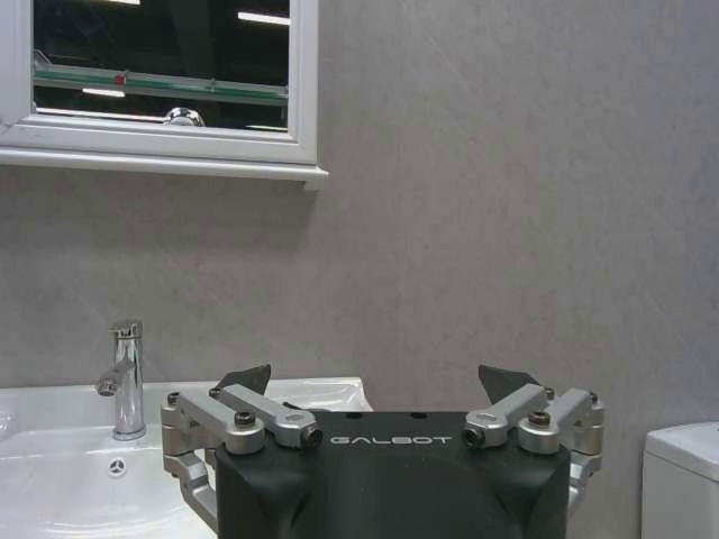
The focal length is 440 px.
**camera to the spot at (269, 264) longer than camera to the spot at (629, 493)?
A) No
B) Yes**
A)

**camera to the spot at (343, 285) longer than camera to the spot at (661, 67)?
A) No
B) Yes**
A)

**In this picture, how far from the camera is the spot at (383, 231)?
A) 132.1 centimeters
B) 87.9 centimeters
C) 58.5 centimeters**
B)

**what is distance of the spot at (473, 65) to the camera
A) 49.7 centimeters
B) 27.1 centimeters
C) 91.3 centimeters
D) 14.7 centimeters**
C)

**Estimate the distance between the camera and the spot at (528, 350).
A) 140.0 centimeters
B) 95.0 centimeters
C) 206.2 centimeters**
B)

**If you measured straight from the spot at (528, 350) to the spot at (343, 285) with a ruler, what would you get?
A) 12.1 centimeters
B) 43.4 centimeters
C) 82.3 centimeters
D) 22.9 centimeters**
B)

